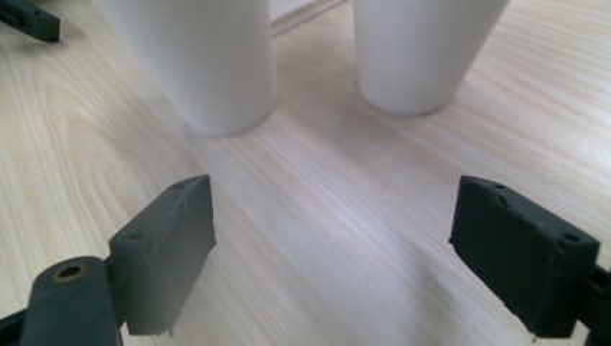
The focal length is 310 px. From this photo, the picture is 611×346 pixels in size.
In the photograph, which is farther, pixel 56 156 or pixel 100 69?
pixel 100 69

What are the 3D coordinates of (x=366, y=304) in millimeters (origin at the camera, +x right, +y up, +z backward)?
(24, -51, -121)

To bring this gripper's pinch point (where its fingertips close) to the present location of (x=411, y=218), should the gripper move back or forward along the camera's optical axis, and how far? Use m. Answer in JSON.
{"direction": "forward", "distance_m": 0.028}

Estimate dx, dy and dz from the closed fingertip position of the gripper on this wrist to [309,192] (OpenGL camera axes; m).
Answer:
(-0.007, -0.003, -0.038)

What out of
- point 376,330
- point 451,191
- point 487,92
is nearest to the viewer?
point 376,330

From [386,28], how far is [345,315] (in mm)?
118

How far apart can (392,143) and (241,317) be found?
0.355 feet

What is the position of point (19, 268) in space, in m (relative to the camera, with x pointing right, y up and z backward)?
(-0.121, -0.041, -0.132)

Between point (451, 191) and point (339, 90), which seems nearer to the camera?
point (451, 191)

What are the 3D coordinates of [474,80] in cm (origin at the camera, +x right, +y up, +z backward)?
(9.9, 5.4, -18.1)

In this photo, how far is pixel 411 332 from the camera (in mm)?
115

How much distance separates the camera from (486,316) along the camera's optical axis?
11.6cm

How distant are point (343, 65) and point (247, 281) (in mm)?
143

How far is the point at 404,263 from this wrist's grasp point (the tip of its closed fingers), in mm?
48

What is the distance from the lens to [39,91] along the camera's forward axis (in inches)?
7.81

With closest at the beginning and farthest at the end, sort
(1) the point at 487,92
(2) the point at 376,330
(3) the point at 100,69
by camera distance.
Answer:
(2) the point at 376,330 → (1) the point at 487,92 → (3) the point at 100,69

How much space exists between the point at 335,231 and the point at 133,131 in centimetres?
12.7

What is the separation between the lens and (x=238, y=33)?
0.129 metres

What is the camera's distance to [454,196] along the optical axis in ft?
0.472

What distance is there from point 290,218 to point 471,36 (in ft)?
0.363

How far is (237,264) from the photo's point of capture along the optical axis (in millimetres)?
131

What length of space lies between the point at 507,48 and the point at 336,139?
12.6cm

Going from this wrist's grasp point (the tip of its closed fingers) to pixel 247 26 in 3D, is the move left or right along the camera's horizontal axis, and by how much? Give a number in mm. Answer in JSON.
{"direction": "left", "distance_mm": 33}

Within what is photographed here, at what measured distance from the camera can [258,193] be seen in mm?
151

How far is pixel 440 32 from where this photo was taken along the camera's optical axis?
0.127 m

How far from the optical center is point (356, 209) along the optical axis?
0.473ft

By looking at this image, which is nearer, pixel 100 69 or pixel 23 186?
pixel 23 186
